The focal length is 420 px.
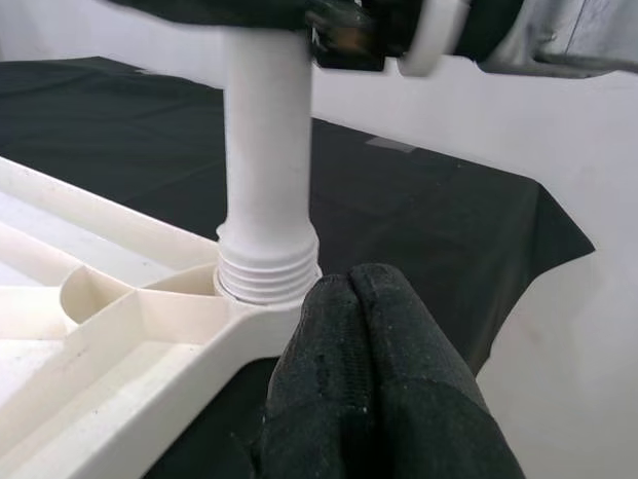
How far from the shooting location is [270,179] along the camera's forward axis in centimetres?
19.0

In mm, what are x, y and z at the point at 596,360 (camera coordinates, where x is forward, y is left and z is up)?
(554, -378, -164)

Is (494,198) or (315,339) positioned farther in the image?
(494,198)

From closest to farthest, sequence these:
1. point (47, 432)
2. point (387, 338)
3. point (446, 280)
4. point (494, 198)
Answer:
1. point (387, 338)
2. point (47, 432)
3. point (446, 280)
4. point (494, 198)

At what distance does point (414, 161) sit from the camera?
50.1 centimetres

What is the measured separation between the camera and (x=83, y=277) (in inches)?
8.62

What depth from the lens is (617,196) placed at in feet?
1.533

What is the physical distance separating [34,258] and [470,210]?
36.6cm

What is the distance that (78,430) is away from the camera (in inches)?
6.78

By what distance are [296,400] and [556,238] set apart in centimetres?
44.5

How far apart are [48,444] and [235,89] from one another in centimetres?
16.2

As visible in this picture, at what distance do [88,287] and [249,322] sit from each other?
0.289 feet

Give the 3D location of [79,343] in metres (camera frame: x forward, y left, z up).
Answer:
(0.185, 0.107, -0.047)

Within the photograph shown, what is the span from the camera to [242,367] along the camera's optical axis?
0.680 ft

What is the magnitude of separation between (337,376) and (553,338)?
0.621 meters

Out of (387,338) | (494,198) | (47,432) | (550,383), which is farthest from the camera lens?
(550,383)

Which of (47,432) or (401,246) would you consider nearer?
(47,432)

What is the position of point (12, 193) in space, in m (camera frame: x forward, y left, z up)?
(0.324, 0.239, 0.036)

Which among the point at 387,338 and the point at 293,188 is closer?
the point at 387,338

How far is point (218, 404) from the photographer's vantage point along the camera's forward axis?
0.196 metres

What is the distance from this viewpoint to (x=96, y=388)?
0.623 ft

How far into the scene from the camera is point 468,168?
49.8cm

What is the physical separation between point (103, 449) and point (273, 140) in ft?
0.440
